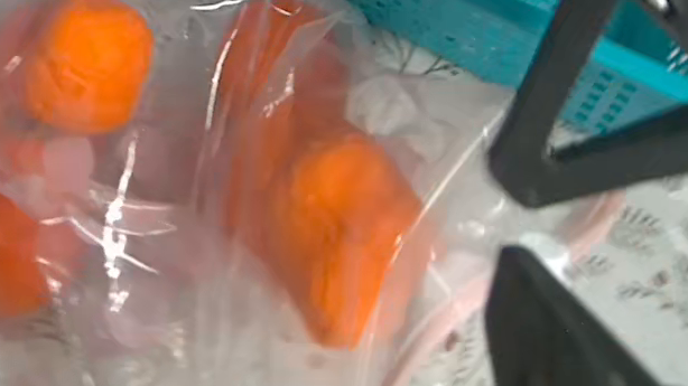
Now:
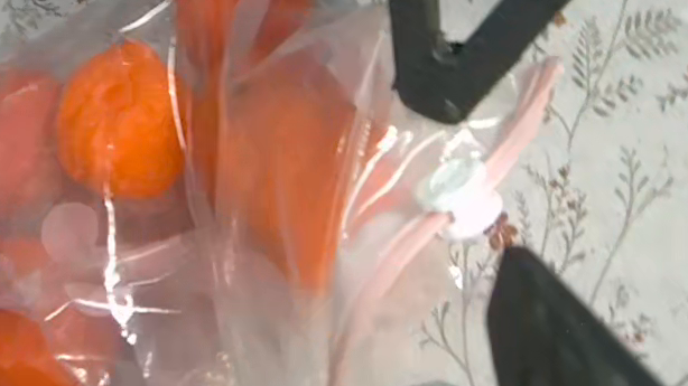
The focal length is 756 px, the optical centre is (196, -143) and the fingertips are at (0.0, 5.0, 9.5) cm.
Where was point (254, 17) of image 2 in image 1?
[304, 49]
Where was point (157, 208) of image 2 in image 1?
[157, 172]
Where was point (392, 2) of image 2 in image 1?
[525, 97]
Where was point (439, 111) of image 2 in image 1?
[522, 195]
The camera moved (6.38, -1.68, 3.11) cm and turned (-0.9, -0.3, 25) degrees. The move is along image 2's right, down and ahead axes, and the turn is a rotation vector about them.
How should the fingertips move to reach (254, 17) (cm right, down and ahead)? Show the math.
Match in image 1: (304, 49)
Lens distortion: small
Without the rotation = (304, 49) rotated by (0.9, 0.3, -25) degrees = (376, -27)
Parallax in x = 376 - 254 = 122 px
Pixels from centre = 376 - 196 = 180 px
Depth = (focal length * move right - pixels from centre * move ahead) / parallax = (756 * 6.38 - 180 * 3.11) / 122 = (4823.28 - 559.8) / 122 = 4263.48 / 122 = 34.9 cm
Right of the camera ~ 2.7 cm
Down from the camera ~ 6.9 cm
From the fingertips = (right, down, depth) - fingertips = (2.7, 6.9, 34.9) - (0.0, 5.0, 9.5) = (2.7, 1.9, 25.4) cm
Would the fingertips close on that exact spot? no
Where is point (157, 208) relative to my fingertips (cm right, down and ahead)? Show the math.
Match in image 1: (157, 172)
Lens distortion: small
Without the rotation = (157, 172) rotated by (0.9, 0.3, -25) degrees = (294, 145)
Parallax in x = 294 - 157 = 137 px
Pixels from centre = 294 - 196 = 98 px
Depth = (focal length * move right - pixels from centre * move ahead) / parallax = (756 * 6.38 - 98 * 3.11) / 137 = (4823.28 - 304.78) / 137 = 4518.5 / 137 = 33.0 cm
Right of the camera ~ -1.7 cm
Down from the camera ~ 14.4 cm
From the fingertips = (right, down, depth) - fingertips = (-1.7, 14.4, 33.0) - (0.0, 5.0, 9.5) = (-1.7, 9.4, 23.5) cm
Would the fingertips close on that exact spot? no
